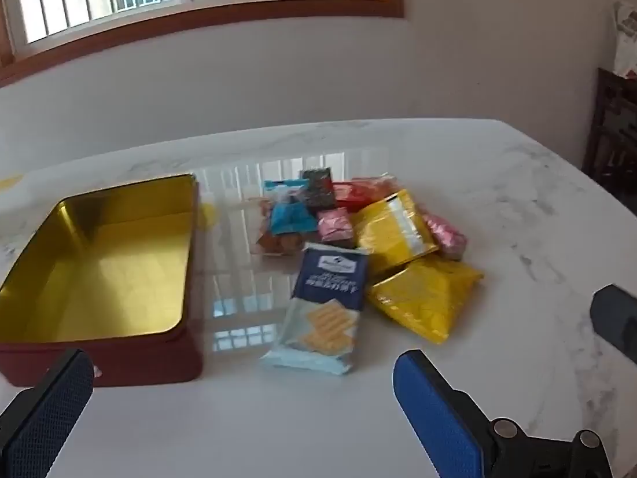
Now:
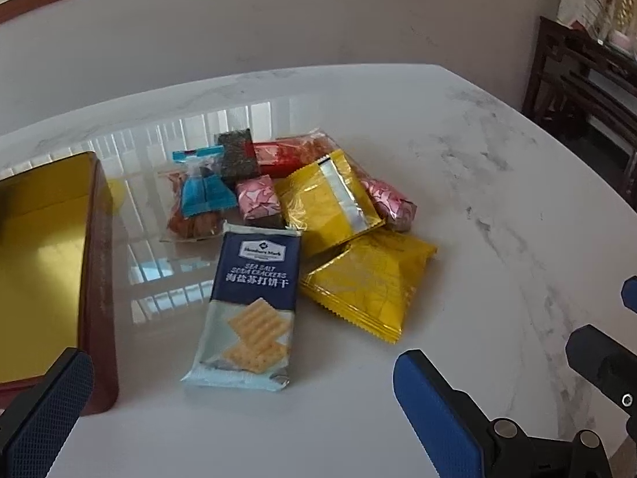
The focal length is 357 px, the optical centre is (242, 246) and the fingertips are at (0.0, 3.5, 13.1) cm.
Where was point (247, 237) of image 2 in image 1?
[325, 253]
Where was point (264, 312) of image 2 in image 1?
[336, 309]
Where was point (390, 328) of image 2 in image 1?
[438, 333]
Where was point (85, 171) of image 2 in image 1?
[183, 191]
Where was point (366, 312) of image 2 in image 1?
[418, 318]
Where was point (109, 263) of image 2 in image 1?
[202, 267]
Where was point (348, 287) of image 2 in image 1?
[405, 298]
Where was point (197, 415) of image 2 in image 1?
[271, 388]
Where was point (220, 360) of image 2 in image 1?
[296, 343]
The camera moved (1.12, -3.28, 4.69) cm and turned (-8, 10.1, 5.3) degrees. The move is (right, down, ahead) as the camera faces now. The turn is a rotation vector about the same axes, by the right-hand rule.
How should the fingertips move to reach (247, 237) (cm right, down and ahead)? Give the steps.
Same point in image 1: (325, 253)
Lens distortion: small
Without the rotation = (325, 253) rotated by (8, -10.1, -5.3) degrees = (259, 199)
Shift in y = 199 − 237 = -38 px
Pixels from centre = 199 − 246 = -47 px
Depth = (focal length × move down − pixels from centre × move ahead) ÷ shift = (357 × (-3.28) − (-47) × 4.69) ÷ (-38) = (-1170.96 − (-220.43)) ÷ (-38) = -950.53 ÷ (-38) = 25.0 cm
Right of the camera = (x − centre x) × depth ÷ focal length = (247 − 242) × 25.0 ÷ 357 = 0.4 cm
Down from the camera = (y − centre y) × depth ÷ focal length = (237 − 246) × 25.0 ÷ 357 = -0.6 cm
From the fingertips = (right, down, depth) − fingertips = (0.4, -0.6, 25.0) − (0.0, 3.5, 13.1) = (0.4, -4.1, 11.9) cm
If I closed now, would that point be between the fingertips? no
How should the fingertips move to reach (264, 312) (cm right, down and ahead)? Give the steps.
Same point in image 1: (336, 309)
Lens distortion: small
Without the rotation = (336, 309) rotated by (8, -10.1, -5.3) degrees = (273, 252)
Shift in y = 252 − 312 = -60 px
Pixels from centre = 252 − 246 = 6 px
Depth = (focal length × move down − pixels from centre × move ahead) ÷ shift = (357 × (-3.28) − 6 × 4.69) ÷ (-60) = (-1170.96 − 28.14) ÷ (-60) = -1199.1 ÷ (-60) = 20.0 cm
Right of the camera = (x − centre x) × depth ÷ focal length = (264 − 242) × 20.0 ÷ 357 = 1.2 cm
Down from the camera = (y − centre y) × depth ÷ focal length = (312 − 246) × 20.0 ÷ 357 = 3.7 cm
From the fingertips = (right, down, depth) − fingertips = (1.2, 3.7, 20.0) − (0.0, 3.5, 13.1) = (1.2, 0.2, 6.9) cm
If I closed now, would that point be between the fingertips? no
